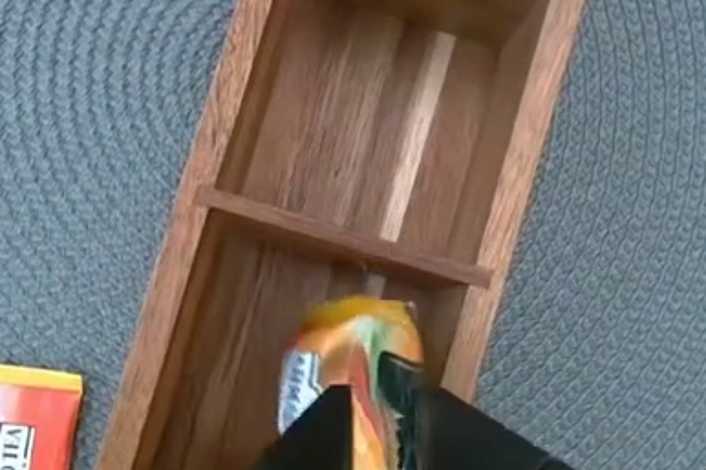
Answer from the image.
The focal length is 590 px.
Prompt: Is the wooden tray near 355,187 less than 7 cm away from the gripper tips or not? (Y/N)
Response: N

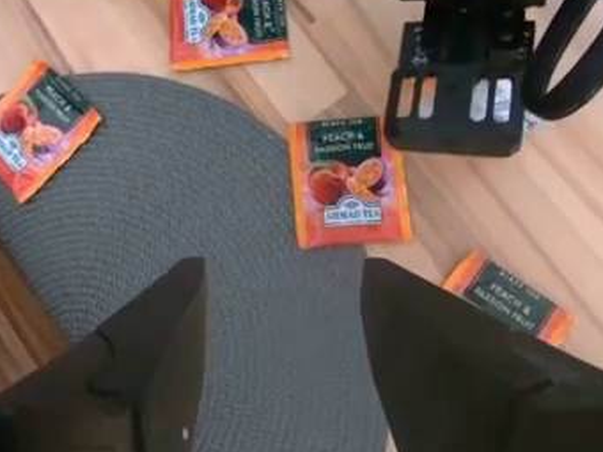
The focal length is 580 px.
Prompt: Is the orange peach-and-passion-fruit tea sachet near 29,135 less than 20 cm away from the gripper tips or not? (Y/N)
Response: N

